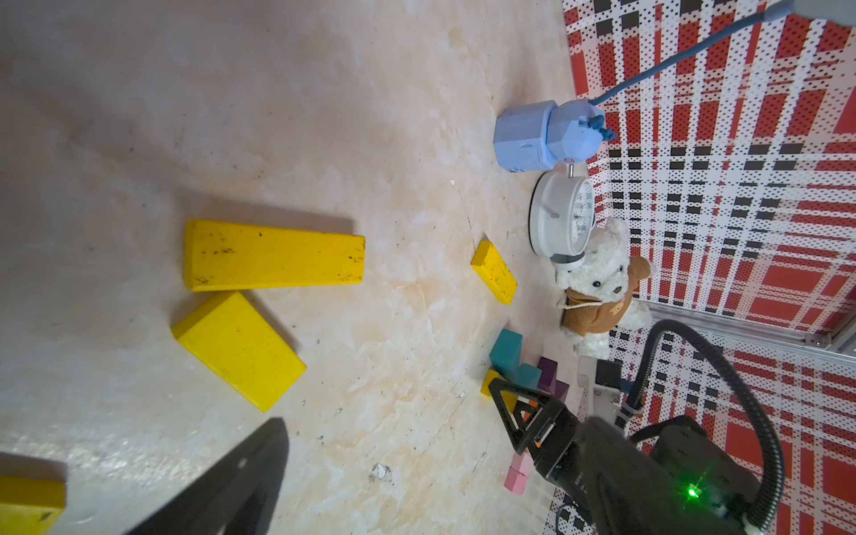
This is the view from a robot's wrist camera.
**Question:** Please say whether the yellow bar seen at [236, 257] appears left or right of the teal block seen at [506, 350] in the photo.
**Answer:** left

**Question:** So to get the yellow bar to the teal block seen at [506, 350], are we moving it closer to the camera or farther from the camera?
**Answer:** farther

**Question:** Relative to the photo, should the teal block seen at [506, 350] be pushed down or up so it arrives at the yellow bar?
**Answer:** up

